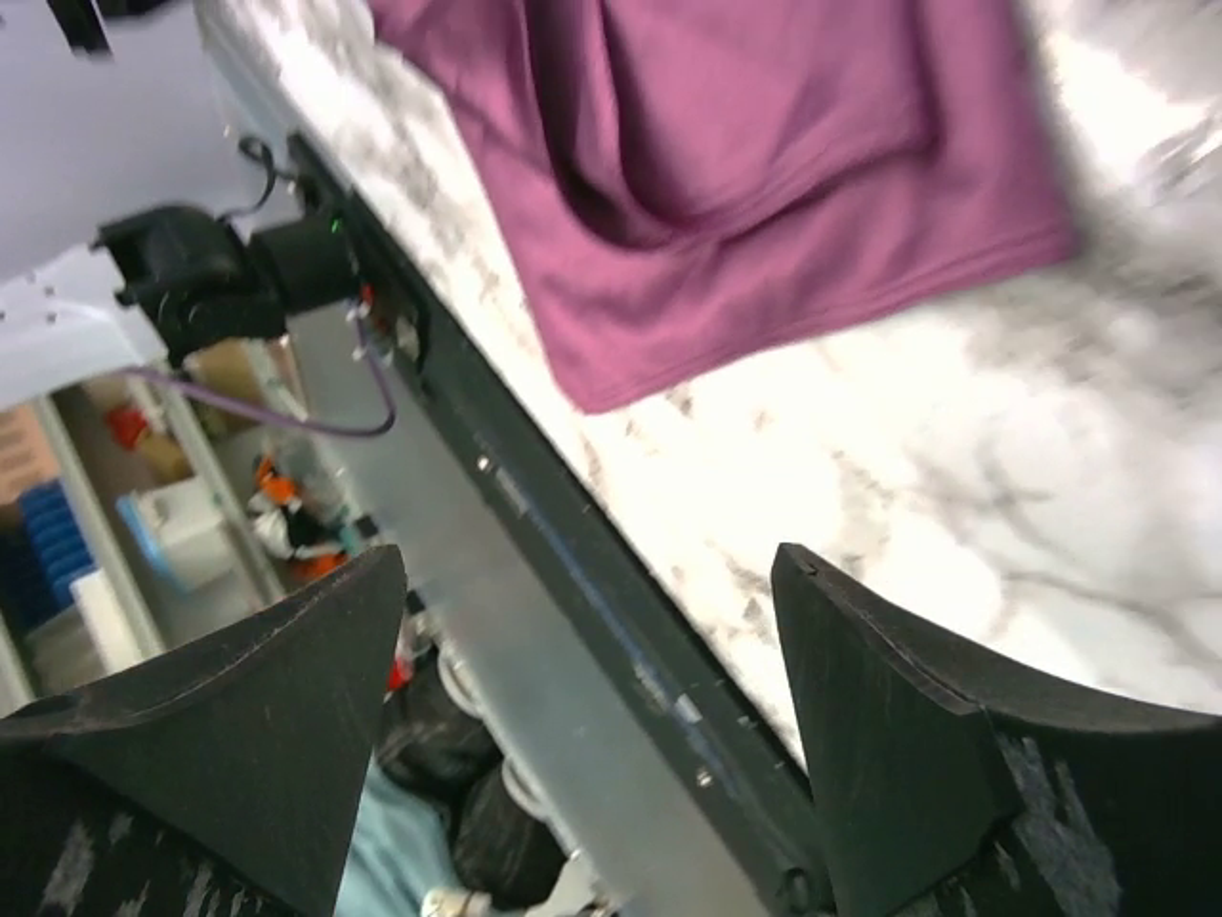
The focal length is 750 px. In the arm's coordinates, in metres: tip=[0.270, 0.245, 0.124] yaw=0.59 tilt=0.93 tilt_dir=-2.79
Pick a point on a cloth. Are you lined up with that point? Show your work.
Cloth: pixel (722, 180)
Spot straight below the gripper: (919, 375)
Offset right in the picture ≈ -0.075 m
Offset up in the picture ≈ 0.033 m
Picture right, in the arm's axes = (cos(yaw), sin(yaw)) = (cos(0.59), sin(0.59)) = (0.831, 0.556)
Picture up, in the arm's axes = (-sin(yaw), cos(yaw)) = (-0.556, 0.831)
Move = offset right * picture right + offset up * picture up = -0.075 * (0.831, 0.556) + 0.033 * (-0.556, 0.831) = (-0.081, -0.014) m
Target = tip + move = (0.270, 0.245) + (-0.081, -0.014) = (0.189, 0.231) m
Distance to move = sqrt((-0.081)^2 + (-0.014)^2) = 0.082 m
Lined up (within 0.02 m)? 0.082 >= 0.02, so no
